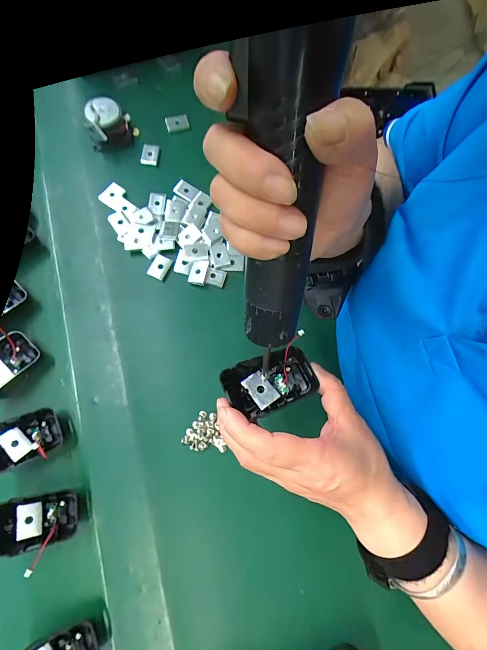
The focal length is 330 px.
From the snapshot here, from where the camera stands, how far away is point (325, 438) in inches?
8.56

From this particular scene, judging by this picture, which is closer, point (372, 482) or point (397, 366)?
point (372, 482)

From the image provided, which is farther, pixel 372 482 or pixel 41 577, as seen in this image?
pixel 41 577

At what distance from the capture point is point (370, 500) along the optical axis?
0.722 ft

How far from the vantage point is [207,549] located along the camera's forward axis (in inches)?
12.58

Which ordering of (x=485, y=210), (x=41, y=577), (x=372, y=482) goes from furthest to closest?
(x=41, y=577) > (x=372, y=482) > (x=485, y=210)

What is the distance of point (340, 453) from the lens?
212 millimetres

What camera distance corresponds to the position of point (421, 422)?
0.808 ft

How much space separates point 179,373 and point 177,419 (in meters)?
0.047

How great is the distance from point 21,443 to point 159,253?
0.773 ft

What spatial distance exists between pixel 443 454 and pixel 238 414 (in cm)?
15.2

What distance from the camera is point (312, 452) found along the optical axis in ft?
0.671

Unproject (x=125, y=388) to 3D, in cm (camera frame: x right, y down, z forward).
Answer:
(-12.4, 6.7, 34.3)

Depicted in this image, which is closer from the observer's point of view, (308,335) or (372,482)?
(372,482)

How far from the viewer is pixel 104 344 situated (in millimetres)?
355

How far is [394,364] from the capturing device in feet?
0.841

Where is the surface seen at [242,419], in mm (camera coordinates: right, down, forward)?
(-1, 60, 207)

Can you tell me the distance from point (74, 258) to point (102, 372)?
0.447ft

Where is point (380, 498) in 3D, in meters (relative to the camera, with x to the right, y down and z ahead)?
(0.092, 0.117, 0.220)

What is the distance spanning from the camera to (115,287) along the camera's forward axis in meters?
0.367

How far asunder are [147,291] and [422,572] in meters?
0.343

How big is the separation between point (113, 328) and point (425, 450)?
0.315 meters

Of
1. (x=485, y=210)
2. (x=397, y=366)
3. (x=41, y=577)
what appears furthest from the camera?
(x=41, y=577)
